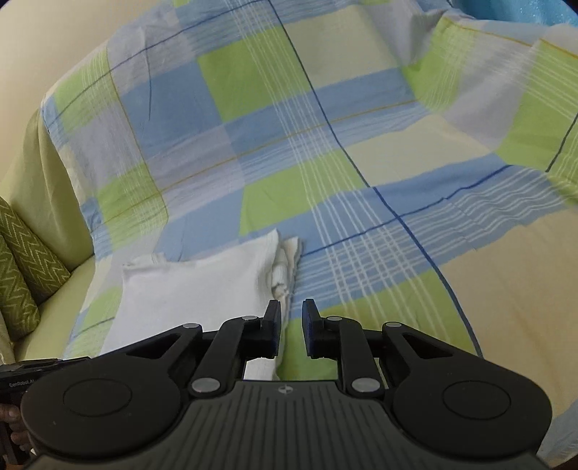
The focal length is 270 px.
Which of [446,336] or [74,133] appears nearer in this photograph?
[446,336]

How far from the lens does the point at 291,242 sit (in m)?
0.268

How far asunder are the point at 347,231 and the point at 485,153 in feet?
0.666

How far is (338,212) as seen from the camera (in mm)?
286

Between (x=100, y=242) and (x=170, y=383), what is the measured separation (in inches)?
24.77

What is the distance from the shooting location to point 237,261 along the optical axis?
0.281m

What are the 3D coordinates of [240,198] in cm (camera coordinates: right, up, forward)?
(-7.4, 7.2, 42.3)

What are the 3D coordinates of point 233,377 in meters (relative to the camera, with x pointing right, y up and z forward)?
(-0.013, -0.034, 0.060)

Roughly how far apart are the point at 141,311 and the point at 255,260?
0.161 meters

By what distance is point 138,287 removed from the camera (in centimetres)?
32.6

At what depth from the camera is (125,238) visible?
20.38 inches

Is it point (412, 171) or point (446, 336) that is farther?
point (412, 171)

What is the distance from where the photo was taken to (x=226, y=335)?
8.6 centimetres

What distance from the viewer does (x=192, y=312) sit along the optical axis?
247 millimetres

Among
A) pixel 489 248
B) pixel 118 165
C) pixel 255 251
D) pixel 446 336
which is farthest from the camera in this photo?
pixel 118 165

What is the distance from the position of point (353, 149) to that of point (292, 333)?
1.017ft

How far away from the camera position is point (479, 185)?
0.688 ft

